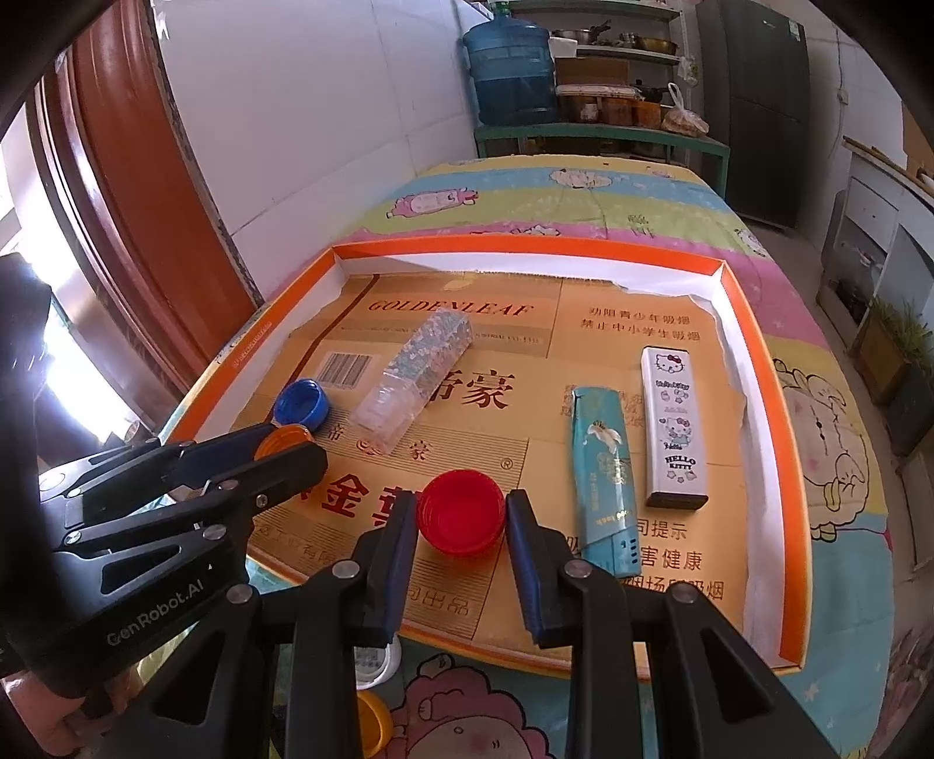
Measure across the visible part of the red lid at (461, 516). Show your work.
Actual size ≈ 3.0 cm
Edge pixels: (461, 470), (461, 556)
Size in the image = 556 - 470 = 86 px
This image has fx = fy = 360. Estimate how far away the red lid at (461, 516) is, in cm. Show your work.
Distance from the camera = focal length * actual size / size in the image = 360 * 3.0 / 86 = 12.6 cm
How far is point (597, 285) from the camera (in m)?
0.221
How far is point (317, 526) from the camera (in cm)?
14.5
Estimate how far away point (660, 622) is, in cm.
6.2
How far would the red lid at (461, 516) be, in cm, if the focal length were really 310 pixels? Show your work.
Distance from the camera = focal length * actual size / size in the image = 310 * 3.0 / 86 = 10.8 cm
